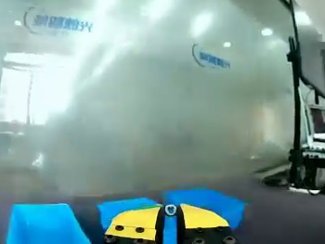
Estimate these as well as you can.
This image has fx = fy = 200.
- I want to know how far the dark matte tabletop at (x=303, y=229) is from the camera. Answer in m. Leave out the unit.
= 0.302
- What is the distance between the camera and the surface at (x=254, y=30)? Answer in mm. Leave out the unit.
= 1015
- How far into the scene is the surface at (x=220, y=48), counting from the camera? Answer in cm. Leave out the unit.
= 85.0
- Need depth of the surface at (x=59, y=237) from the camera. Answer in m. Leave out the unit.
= 0.292
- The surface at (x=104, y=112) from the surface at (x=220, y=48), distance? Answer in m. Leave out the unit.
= 0.605
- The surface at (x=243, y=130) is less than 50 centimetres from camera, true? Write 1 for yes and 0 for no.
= 0
